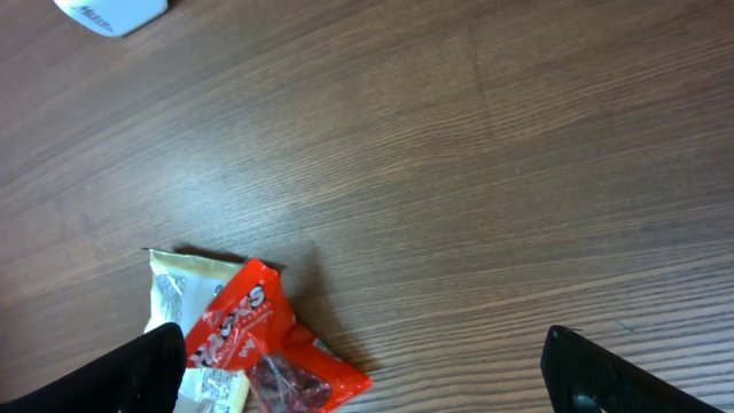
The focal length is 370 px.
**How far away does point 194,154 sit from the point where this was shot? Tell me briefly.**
Around 376 mm.

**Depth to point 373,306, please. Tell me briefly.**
Roughly 328 mm.

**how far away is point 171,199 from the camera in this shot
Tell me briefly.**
385 mm or so.

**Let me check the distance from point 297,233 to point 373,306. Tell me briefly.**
96 mm or so.

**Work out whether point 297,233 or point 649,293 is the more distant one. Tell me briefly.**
That would be point 297,233.

